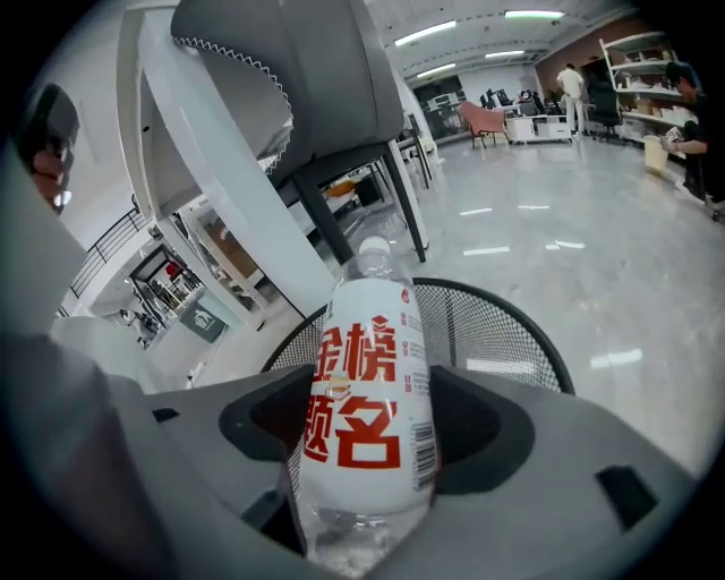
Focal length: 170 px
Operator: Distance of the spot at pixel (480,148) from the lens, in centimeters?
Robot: 227.0 cm
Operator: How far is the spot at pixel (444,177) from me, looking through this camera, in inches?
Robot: 58.3 in
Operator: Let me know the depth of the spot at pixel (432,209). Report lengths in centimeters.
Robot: 99.3 cm
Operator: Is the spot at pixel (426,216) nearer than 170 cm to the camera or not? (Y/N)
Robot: Y
